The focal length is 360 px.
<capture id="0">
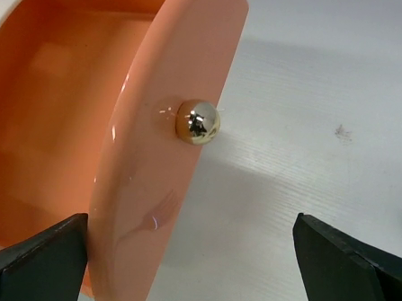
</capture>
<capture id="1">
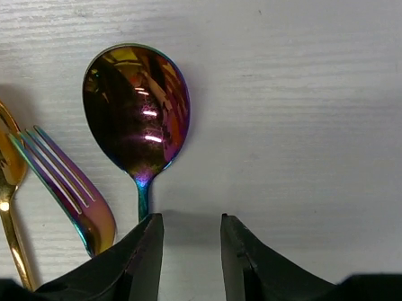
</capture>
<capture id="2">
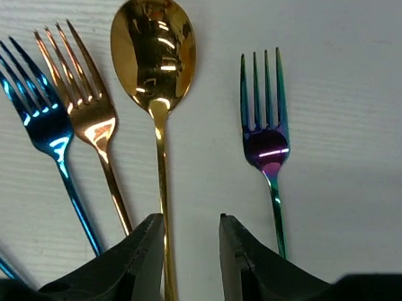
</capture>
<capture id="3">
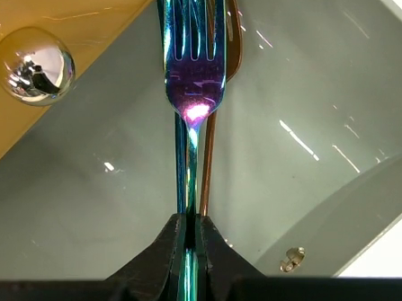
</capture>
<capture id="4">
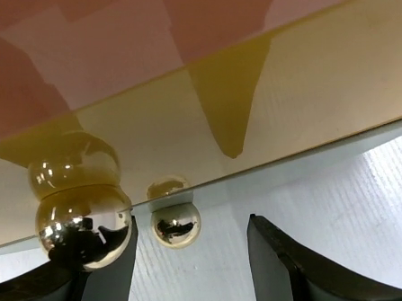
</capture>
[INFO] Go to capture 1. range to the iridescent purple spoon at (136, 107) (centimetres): 12.6
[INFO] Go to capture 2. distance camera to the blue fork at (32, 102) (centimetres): 17.7
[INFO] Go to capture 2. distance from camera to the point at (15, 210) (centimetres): 18.6
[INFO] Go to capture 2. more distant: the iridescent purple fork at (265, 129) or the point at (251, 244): iridescent purple fork at (265, 129)
